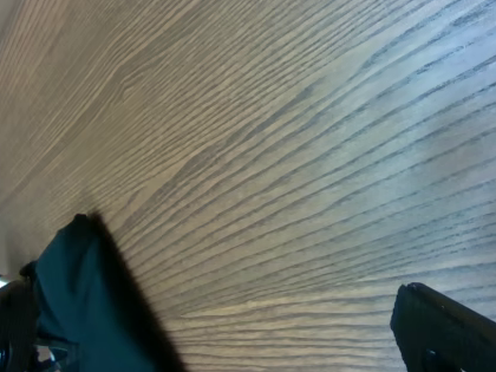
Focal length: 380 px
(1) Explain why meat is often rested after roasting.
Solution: Resting lets the juices settle and thicken so that less liquid runs out when the meat is carved.
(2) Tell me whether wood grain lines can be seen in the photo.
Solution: Yes, they can.
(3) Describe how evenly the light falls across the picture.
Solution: The light is uneven, with a pale, cool sheen toward the right side and a warmer tone toward the upper left.
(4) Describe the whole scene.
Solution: A brown wood-grain surface fills most of the view, with curving grain lines running across it. Dark fabric-like material with a greenish tint sits at the lower left, next to some black parts at the edge. Another smooth black part pokes in at the lower right, probably belonging to the gripper.
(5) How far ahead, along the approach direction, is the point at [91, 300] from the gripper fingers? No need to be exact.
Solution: Approx. 0.21m.
